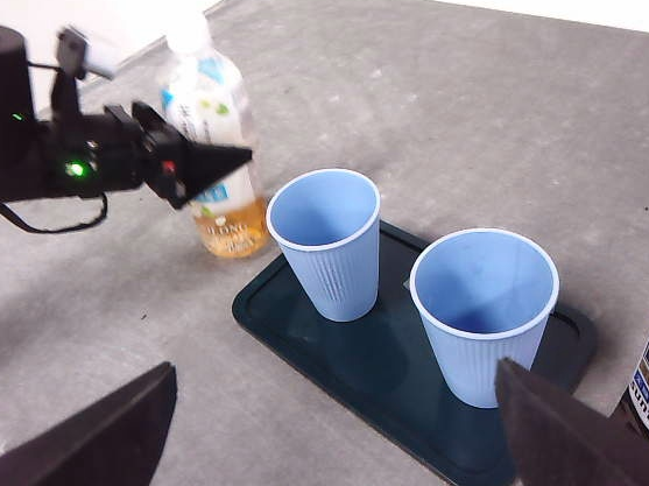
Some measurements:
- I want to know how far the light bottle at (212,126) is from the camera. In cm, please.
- Around 41.4 cm.
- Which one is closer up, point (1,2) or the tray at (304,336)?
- The tray at (304,336).
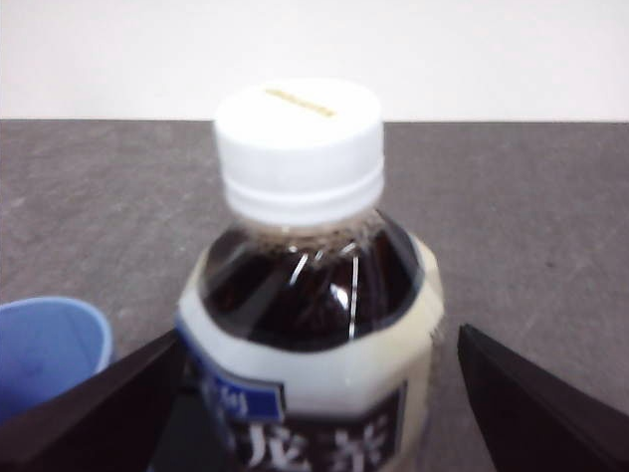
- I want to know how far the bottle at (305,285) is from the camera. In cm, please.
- Around 8.4 cm.
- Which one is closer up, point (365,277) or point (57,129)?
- Point (365,277).
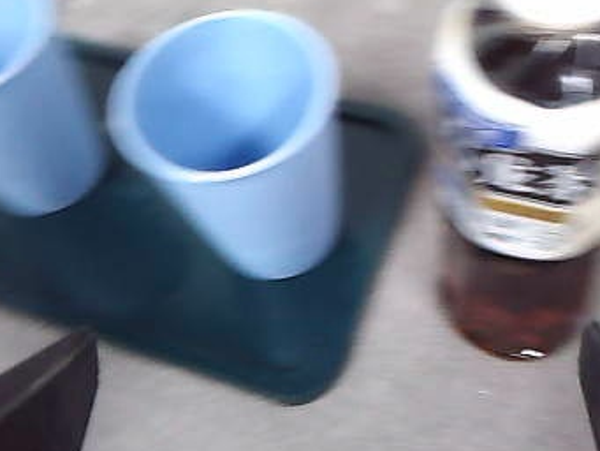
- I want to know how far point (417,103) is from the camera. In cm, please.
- Around 42.4 cm.
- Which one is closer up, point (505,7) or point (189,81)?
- Point (505,7).
